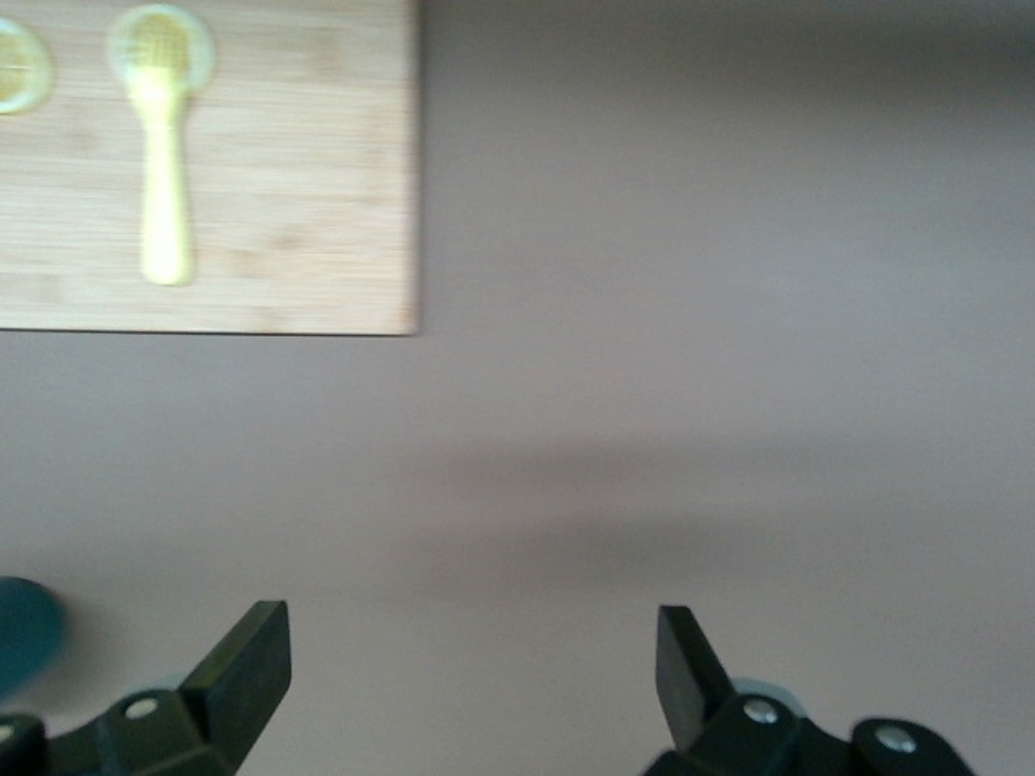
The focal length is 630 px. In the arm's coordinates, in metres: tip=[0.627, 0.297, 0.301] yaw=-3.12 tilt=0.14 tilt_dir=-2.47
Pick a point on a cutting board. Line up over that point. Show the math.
Cutting board: pixel (299, 133)
Spot straight below the gripper: (458, 457)
Offset right in the picture ≈ -0.105 m
Offset up in the picture ≈ 0.231 m
Picture right, in the arm's axes = (cos(yaw), sin(yaw)) = (cos(-3.12), sin(-3.12)) = (-1.000, -0.022)
Picture up, in the arm's axes = (-sin(yaw), cos(yaw)) = (0.022, -1.000)
Move = offset right * picture right + offset up * picture up = -0.105 * (-1.000, -0.022) + 0.231 * (0.022, -1.000) = (0.110, -0.229) m
Target = tip + move = (0.627, 0.297) + (0.110, -0.229) = (0.737, 0.068) m
Length of the move = sqrt(0.110^2 + (-0.229)^2) = 0.254 m
Lined up before moving (within 0.02 m)? 0.254 >= 0.02, so no
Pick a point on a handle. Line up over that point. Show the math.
Handle: pixel (167, 262)
Spot straight below the gripper: (458, 457)
Offset right in the picture ≈ -0.195 m
Offset up in the picture ≈ 0.142 m
Picture right, in the arm's axes = (cos(yaw), sin(yaw)) = (cos(-3.12), sin(-3.12)) = (-1.000, -0.022)
Picture up, in the arm's axes = (-sin(yaw), cos(yaw)) = (0.022, -1.000)
Move = offset right * picture right + offset up * picture up = -0.195 * (-1.000, -0.022) + 0.142 * (0.022, -1.000) = (0.198, -0.138) m
Target = tip + move = (0.627, 0.297) + (0.198, -0.138) = (0.825, 0.159) m
Length of the move = sqrt(0.198^2 + (-0.138)^2) = 0.241 m
Lined up before moving (within 0.02 m)? 0.241 >= 0.02, so no
